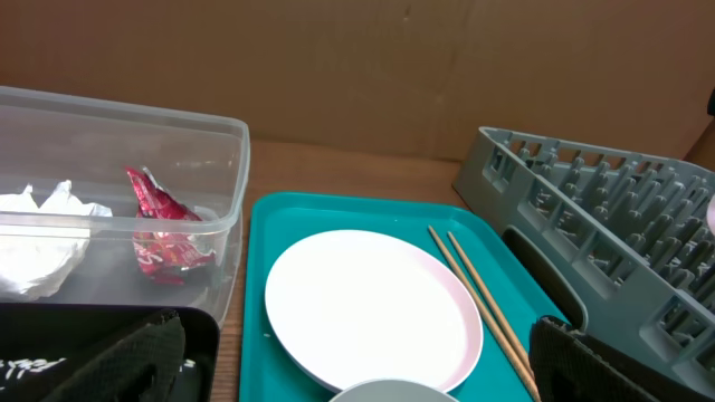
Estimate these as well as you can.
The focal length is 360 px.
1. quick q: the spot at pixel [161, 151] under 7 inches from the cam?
no
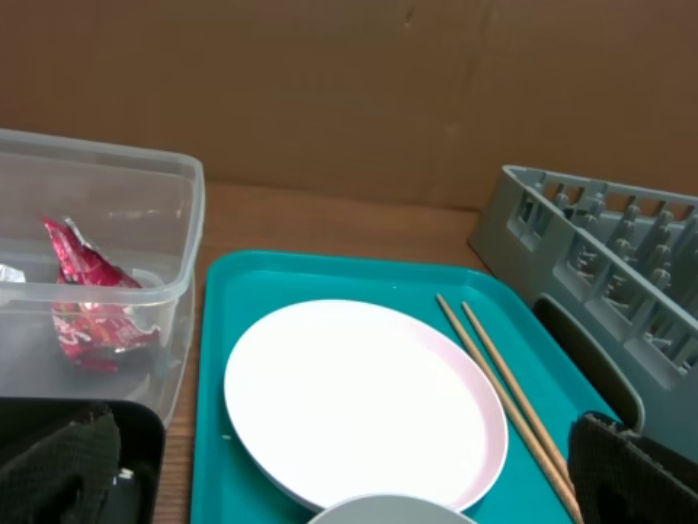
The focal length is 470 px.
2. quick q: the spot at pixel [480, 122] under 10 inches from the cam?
no
